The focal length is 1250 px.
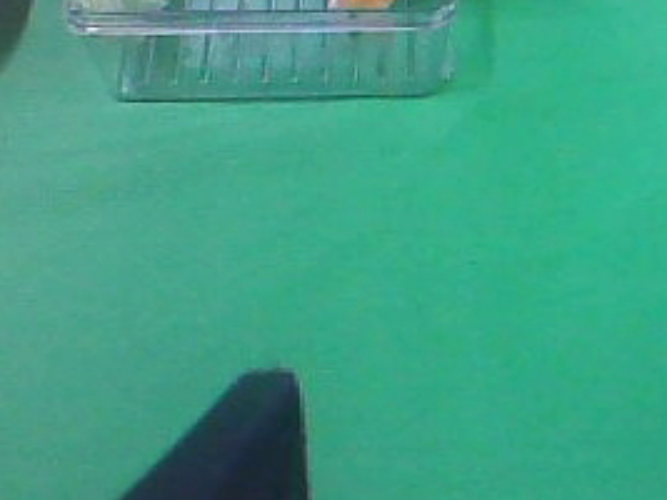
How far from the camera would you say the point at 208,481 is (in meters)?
0.097

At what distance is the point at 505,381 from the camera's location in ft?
1.284

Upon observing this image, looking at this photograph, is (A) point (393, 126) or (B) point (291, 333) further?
(A) point (393, 126)

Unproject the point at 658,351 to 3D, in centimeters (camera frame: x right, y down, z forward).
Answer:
(10.3, 3.3, 39.3)

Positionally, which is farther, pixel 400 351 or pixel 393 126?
pixel 393 126

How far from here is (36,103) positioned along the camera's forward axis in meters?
0.467

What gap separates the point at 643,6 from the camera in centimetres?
47.9

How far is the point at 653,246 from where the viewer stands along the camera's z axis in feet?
1.363

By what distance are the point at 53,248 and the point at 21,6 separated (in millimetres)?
117

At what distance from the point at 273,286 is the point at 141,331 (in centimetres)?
4.3

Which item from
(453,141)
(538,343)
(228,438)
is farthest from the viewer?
(453,141)

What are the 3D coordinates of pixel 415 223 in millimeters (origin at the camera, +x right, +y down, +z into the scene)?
(28, -9, 427)

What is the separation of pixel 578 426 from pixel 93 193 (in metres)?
0.182

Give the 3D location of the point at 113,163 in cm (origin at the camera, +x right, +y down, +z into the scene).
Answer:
(-7.5, -3.1, 44.9)

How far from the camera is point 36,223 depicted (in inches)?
17.19

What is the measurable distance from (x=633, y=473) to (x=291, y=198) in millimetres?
148

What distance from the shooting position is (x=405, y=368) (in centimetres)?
39.7

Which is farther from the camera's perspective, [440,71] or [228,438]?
[440,71]

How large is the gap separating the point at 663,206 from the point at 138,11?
0.193 metres

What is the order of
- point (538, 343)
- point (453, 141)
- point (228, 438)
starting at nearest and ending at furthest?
1. point (228, 438)
2. point (538, 343)
3. point (453, 141)

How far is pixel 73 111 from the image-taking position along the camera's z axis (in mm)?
464

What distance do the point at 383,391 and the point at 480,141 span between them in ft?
0.340

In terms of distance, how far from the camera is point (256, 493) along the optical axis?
10.0 cm
